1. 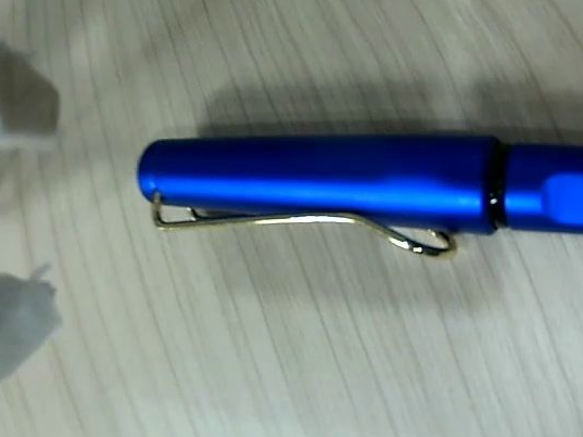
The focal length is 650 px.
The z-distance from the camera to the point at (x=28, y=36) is 150 millimeters.
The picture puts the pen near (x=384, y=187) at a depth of 88 millimeters.
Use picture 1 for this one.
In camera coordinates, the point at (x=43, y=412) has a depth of 142 millimeters.
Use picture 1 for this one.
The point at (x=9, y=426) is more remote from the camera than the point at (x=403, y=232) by 57 millimeters.
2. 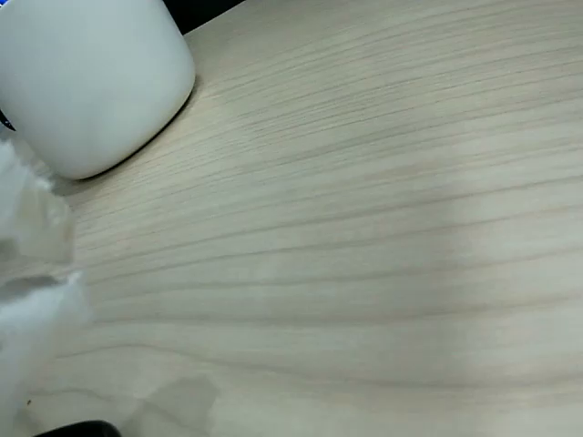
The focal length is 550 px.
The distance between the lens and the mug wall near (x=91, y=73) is 168 millimeters.
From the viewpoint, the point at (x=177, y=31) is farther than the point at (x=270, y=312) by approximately 97 millimeters.
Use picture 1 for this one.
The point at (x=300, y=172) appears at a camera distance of 95 millimeters.
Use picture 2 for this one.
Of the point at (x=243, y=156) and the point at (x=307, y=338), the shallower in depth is the point at (x=307, y=338).
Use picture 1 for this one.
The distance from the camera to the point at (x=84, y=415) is 133 millimeters.
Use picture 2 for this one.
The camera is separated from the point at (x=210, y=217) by 139 millimeters.
